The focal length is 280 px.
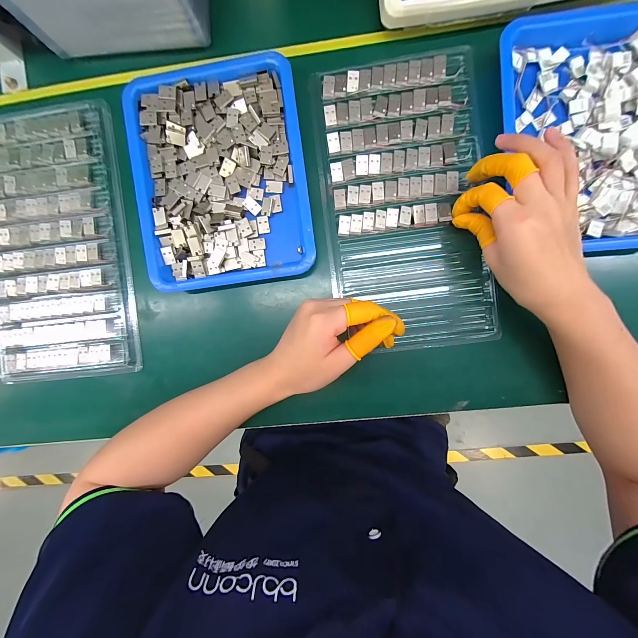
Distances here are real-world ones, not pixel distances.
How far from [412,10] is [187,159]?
0.253m

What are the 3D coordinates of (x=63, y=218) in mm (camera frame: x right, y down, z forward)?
(-281, -110, 306)

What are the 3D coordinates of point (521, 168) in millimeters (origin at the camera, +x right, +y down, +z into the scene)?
(157, -116, 216)

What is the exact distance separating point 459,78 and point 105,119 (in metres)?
0.374

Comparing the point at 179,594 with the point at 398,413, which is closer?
the point at 179,594

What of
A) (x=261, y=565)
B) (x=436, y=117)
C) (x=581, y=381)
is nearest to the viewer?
(x=261, y=565)

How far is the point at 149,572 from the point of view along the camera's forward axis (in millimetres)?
193

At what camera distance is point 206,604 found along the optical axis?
0.185m

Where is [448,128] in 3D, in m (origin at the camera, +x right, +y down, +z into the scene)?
(0.130, -0.191, 0.280)

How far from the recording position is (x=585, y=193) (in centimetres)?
27.4

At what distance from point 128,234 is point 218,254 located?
0.373ft

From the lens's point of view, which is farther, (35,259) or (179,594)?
(35,259)

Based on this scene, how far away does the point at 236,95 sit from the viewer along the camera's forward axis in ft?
0.912

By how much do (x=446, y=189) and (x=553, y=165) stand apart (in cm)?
8.7

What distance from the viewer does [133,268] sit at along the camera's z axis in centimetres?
31.2

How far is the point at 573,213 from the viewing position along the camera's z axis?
22.2 cm

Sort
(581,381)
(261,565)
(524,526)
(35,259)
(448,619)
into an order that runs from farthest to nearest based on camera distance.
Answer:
(524,526) > (35,259) > (581,381) > (261,565) > (448,619)

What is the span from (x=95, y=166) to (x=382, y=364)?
14.99 inches

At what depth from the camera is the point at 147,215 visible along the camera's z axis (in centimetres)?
28.4

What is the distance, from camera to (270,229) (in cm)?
29.6

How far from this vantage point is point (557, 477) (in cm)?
94.6

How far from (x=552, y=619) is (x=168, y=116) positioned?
50.0 cm

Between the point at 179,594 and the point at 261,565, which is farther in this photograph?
the point at 261,565
